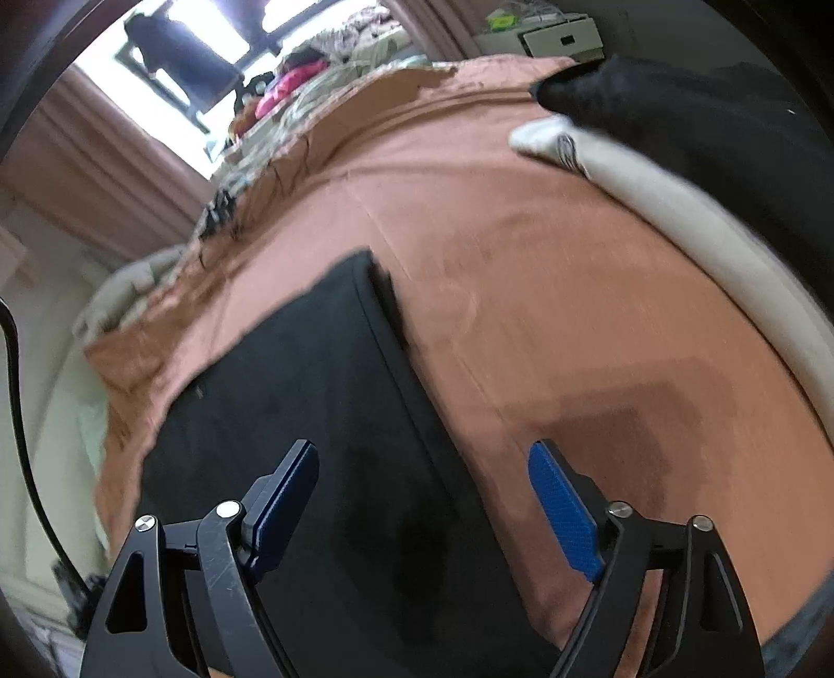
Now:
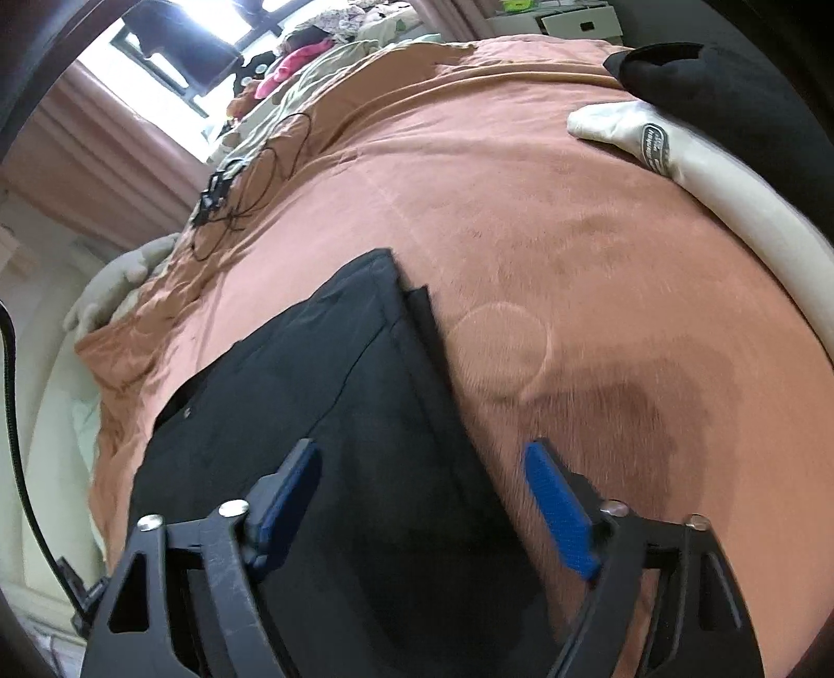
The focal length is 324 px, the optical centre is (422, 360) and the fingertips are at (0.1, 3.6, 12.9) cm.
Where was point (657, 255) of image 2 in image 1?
[564, 238]
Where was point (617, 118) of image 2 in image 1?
[541, 132]
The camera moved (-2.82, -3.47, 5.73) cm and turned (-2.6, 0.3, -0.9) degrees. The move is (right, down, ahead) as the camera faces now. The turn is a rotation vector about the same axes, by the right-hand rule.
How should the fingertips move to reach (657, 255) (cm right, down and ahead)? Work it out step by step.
Match in image 1: (564, 238)
Lens distortion: too large to triangulate
Estimated depth: about 13.4 cm
Right of the camera: about 12.7 cm
Down from the camera: about -5.7 cm
From the fingertips = (right, down, depth) - fingertips = (12.7, -5.7, 13.4) - (0.1, 3.6, 12.9) = (12.6, -9.3, 0.5) cm
Between the fingers? no
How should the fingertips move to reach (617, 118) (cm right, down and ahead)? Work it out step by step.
Match in image 1: (541, 132)
Lens distortion: too large to triangulate
Estimated depth: about 14.3 cm
Right of the camera: about 13.4 cm
Down from the camera: about -16.5 cm
From the fingertips = (right, down, depth) - fingertips = (13.4, -16.5, 14.3) - (0.1, 3.6, 12.9) = (13.3, -20.1, 1.4) cm
Between the fingers? no
